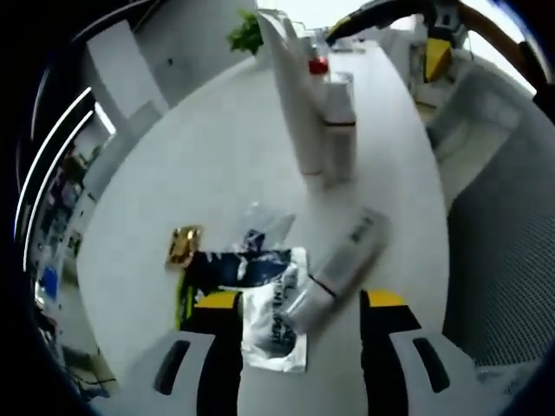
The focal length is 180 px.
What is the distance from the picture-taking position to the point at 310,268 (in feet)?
0.54

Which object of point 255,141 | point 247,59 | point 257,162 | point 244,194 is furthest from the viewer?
point 247,59

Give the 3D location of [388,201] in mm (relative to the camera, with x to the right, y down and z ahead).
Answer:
(100, -13, 181)

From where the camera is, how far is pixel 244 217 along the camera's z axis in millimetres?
211

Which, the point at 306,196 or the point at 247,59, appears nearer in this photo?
the point at 306,196

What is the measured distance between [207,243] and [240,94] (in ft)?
1.70

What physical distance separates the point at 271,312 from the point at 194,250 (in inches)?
4.94

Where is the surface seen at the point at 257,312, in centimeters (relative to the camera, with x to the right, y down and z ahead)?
(-3.5, 9.1, 14.9)

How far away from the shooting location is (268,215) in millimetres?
205

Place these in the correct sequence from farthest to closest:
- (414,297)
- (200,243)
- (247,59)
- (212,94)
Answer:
1. (247,59)
2. (212,94)
3. (200,243)
4. (414,297)

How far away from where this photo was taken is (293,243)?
0.594 ft

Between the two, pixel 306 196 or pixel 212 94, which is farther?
pixel 212 94

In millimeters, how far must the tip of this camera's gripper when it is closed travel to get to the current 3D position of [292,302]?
20

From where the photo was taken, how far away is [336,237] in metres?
0.17

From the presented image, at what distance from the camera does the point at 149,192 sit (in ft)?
1.04

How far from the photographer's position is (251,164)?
262 mm

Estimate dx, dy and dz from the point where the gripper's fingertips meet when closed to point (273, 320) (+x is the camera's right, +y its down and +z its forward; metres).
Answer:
(-0.017, 0.044, 0.018)

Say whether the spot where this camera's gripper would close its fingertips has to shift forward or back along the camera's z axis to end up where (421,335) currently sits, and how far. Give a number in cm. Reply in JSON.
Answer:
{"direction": "back", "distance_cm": 7.3}

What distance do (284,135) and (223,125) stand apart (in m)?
0.19

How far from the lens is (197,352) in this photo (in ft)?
0.16

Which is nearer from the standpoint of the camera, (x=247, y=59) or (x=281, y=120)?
(x=281, y=120)

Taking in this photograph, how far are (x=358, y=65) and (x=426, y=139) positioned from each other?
48.1cm

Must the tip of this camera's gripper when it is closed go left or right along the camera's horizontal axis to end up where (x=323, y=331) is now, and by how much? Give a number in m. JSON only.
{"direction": "right", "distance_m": 0.027}

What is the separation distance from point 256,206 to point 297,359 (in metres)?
0.17

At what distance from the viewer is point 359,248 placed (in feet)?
0.44

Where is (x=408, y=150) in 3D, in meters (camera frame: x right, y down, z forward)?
(0.157, -0.088, 0.212)

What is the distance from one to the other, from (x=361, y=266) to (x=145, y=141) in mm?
954
